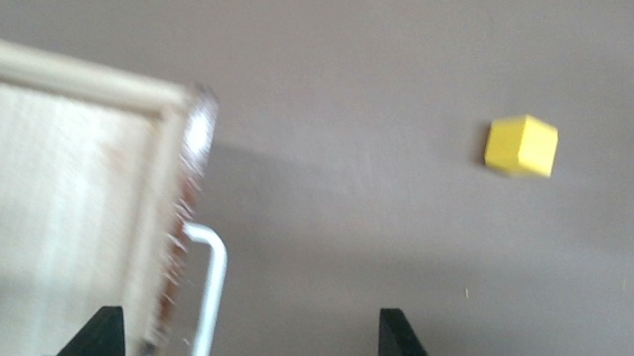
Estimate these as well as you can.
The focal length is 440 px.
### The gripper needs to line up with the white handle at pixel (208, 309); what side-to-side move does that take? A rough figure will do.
6 centimeters to the left.

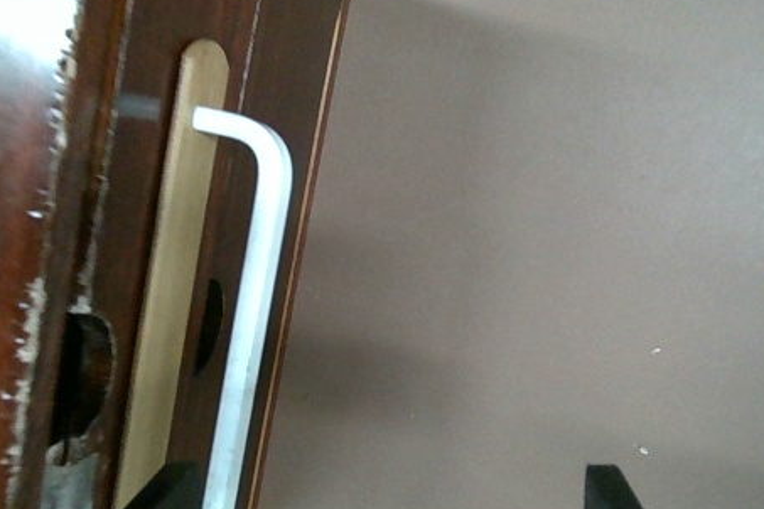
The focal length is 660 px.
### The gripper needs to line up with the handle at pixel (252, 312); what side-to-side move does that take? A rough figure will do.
5 centimeters to the left.

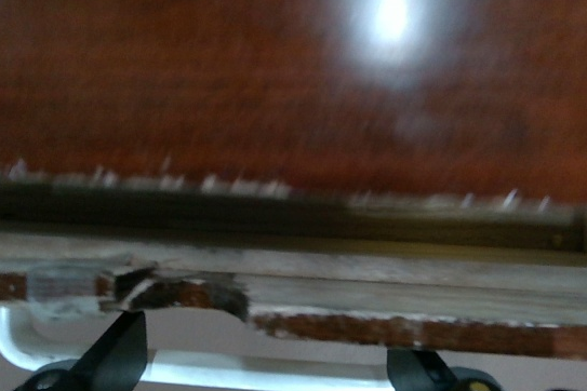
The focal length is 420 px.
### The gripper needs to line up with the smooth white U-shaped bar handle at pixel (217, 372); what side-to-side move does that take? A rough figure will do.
2 centimeters to the left.

